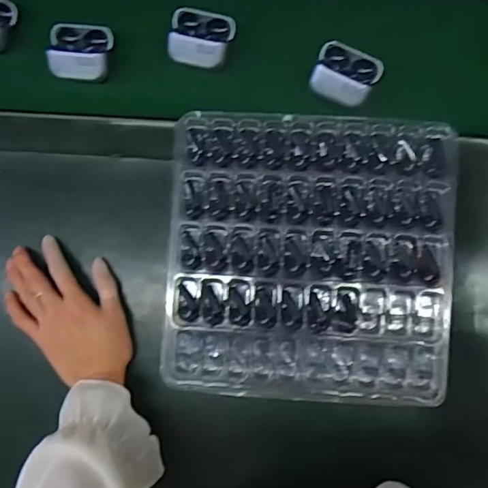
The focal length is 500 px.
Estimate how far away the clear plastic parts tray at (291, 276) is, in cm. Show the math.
Edge pixels: (168, 257), (453, 257)
Real span ≈ 26.2 cm
Span in the image = 453 − 168 = 285 px
Distance = focal length × real span / span in the image = 500 × 26.2 / 285 = 46.0 cm
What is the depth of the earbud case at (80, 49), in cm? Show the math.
Edge pixels: (46, 49), (111, 49)
Real span ≈ 6.7 cm
Span in the image = 111 − 46 = 65 px
Distance = focal length × real span / span in the image = 500 × 6.7 / 65 = 51.5 cm
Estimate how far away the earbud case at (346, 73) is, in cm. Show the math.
Edge pixels: (319, 52), (380, 79)
Real span ≈ 6.6 cm
Span in the image = √((380 − 319)² + (79 − 52)²) = 67 px
Distance = focal length × real span / span in the image = 500 × 6.6 / 67 = 49.3 cm
